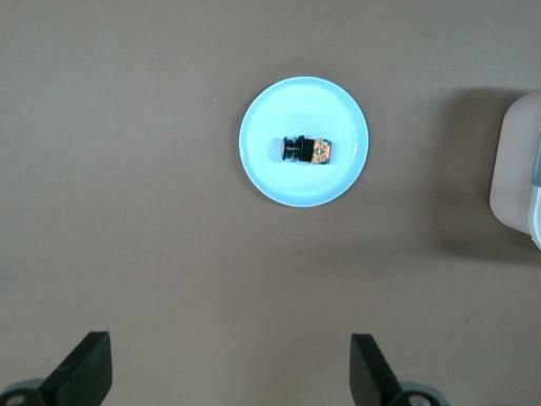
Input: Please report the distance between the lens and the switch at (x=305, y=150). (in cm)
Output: around 57.4 centimeters
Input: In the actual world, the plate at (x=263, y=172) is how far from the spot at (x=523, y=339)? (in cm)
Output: around 49.5 centimeters
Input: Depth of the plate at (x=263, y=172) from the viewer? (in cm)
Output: around 60.2 centimeters
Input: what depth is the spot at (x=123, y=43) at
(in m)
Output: around 0.574 meters
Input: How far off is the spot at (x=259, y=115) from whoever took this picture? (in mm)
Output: around 588 millimeters
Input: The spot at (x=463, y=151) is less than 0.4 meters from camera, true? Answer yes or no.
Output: no
